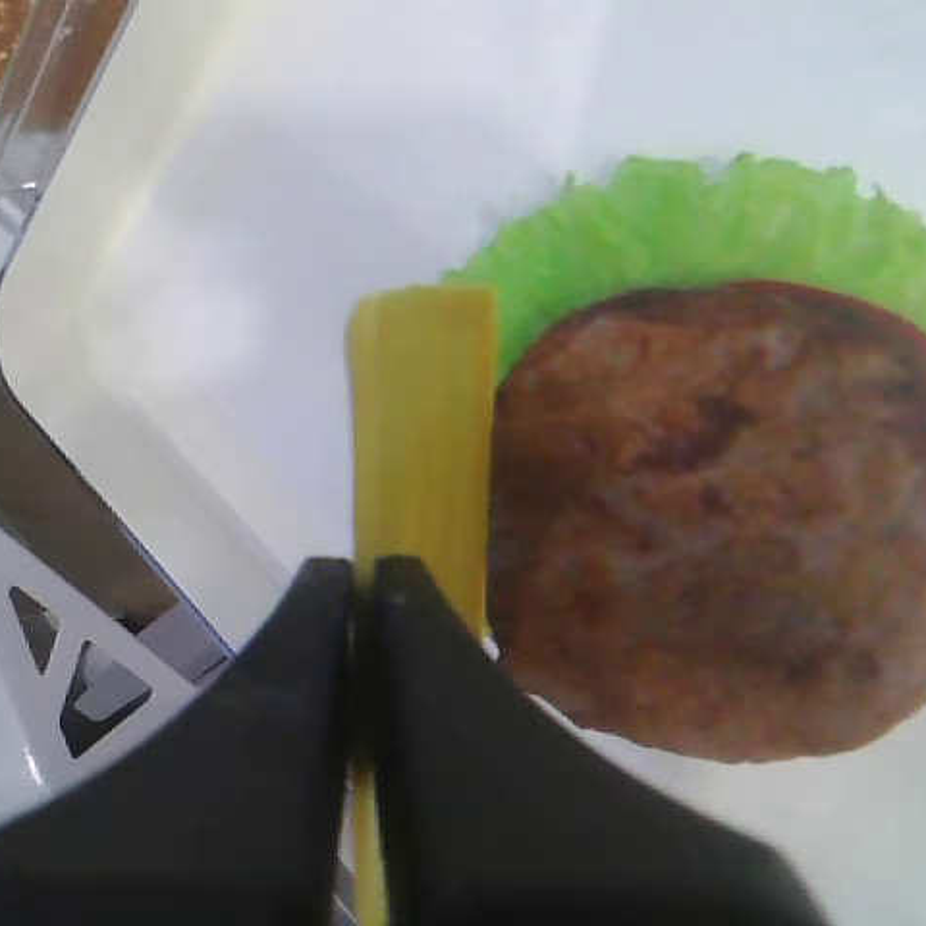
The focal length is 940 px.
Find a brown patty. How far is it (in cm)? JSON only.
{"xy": [734, 500], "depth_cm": 16.5}
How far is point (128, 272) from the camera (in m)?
0.286
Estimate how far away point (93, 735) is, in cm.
59.3
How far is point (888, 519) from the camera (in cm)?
15.2
